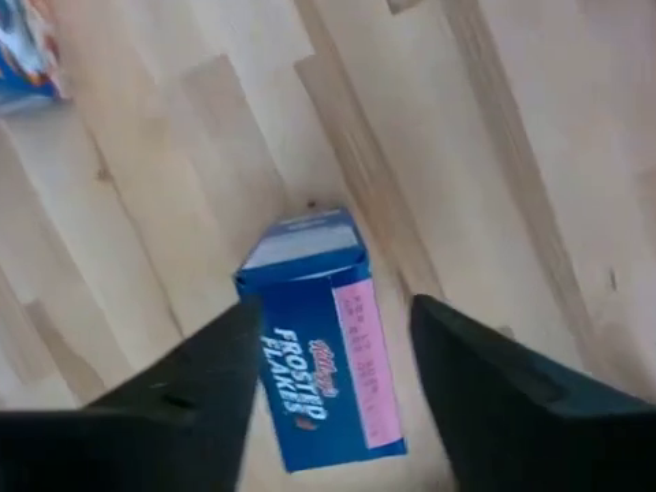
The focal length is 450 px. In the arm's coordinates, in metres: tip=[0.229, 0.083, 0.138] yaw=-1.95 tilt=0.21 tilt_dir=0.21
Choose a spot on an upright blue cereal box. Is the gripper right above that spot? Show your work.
Upright blue cereal box: pixel (315, 347)
Spot straight below the gripper: (349, 295)
Error right in the image ≈ -0.010 m
Error up in the image ≈ -0.018 m
Image right, in the arm's axes = (cos(yaw), sin(yaw)) = (cos(-1.95), sin(-1.95)) = (-0.370, -0.929)
Image up, in the arm's axes = (-sin(yaw), cos(yaw)) = (0.929, -0.370)
Move = error right × image right + error up × image up = -0.010 × (-0.370, -0.929) + (-0.018) × (0.929, -0.370) = (-0.013, 0.016) m
Goal = tip + move = (0.229, 0.083) + (-0.013, 0.016) = (0.216, 0.099) m
Distance to move = √((-0.013)² + 0.016²) = 0.021 m
Lined up (within 0.02 m)? 0.021 ≥ 0.02, so no
